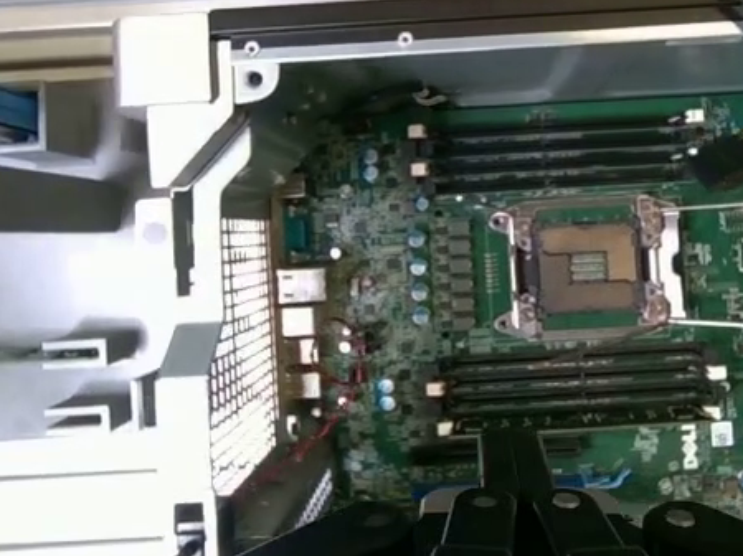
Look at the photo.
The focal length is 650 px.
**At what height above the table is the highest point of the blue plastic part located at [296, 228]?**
2.6 cm

